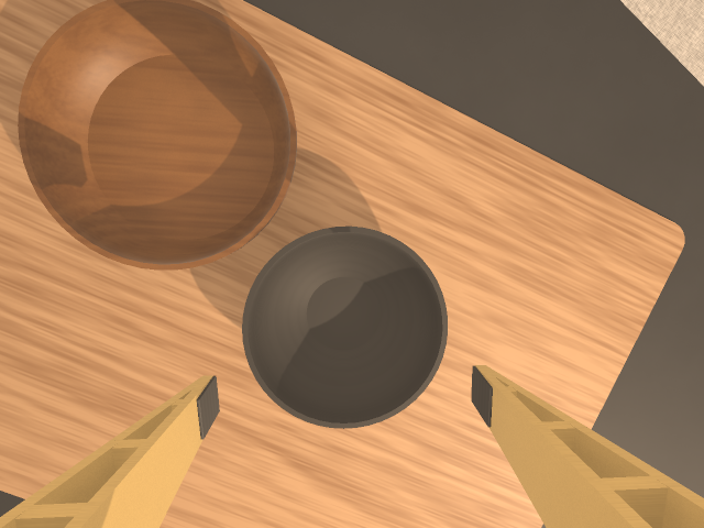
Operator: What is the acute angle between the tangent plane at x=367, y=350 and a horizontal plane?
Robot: Around 33 degrees
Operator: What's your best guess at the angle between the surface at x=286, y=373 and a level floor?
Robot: Around 56 degrees
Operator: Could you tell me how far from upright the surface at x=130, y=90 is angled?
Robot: Around 90 degrees
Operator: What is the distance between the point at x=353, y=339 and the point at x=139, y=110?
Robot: Around 19.3 cm
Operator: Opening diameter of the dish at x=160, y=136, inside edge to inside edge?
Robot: Around 13.7 cm
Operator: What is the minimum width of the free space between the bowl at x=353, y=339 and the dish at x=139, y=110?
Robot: Around 1.6 cm
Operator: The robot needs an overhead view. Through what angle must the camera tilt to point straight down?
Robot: Around 6 degrees
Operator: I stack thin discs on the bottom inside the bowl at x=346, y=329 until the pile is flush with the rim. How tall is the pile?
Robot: Around 3.9 cm
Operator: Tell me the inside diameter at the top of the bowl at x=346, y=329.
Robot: Around 10.6 cm
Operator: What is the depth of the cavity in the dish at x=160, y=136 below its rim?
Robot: Around 2.8 cm
